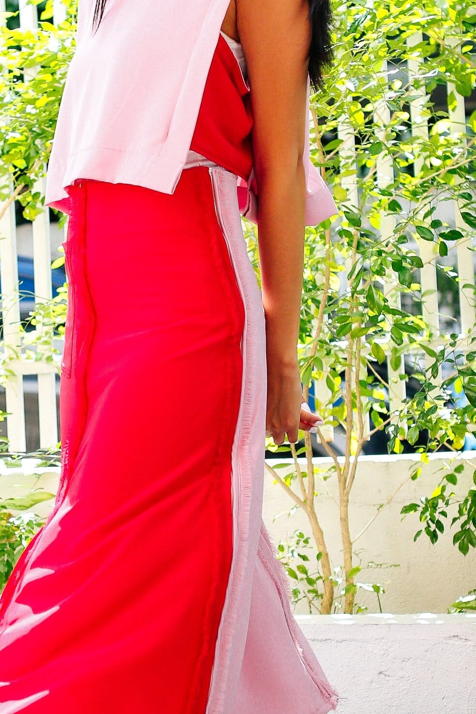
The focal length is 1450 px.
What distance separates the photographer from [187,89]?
203cm

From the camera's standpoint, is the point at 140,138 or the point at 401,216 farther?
the point at 401,216

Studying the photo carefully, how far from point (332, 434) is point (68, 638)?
1956mm

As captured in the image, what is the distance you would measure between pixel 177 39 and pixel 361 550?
188cm

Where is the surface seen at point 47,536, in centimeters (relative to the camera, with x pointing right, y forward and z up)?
(-28, 209, -26)

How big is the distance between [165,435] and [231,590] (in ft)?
0.76

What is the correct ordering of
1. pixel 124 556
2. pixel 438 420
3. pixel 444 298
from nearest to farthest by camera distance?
pixel 124 556 → pixel 438 420 → pixel 444 298

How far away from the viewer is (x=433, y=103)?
4.50 meters

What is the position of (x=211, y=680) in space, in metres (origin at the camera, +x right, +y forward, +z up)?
(-0.04, 2.00, -0.44)

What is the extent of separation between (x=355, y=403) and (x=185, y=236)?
4.22ft

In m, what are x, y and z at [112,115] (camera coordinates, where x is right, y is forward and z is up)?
(-0.18, 2.06, 0.35)

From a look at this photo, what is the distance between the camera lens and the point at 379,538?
144 inches

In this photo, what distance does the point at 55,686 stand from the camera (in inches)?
76.7

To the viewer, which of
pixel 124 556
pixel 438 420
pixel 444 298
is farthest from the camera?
pixel 444 298

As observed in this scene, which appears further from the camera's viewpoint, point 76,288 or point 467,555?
point 467,555

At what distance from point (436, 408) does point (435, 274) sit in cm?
53

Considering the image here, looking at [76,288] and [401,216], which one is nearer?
[76,288]

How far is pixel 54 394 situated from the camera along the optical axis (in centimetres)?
423

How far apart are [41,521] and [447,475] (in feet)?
3.07

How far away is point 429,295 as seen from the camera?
3.43 m

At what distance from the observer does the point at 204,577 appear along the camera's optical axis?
2.02m

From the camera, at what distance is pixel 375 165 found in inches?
130

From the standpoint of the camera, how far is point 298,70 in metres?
2.14
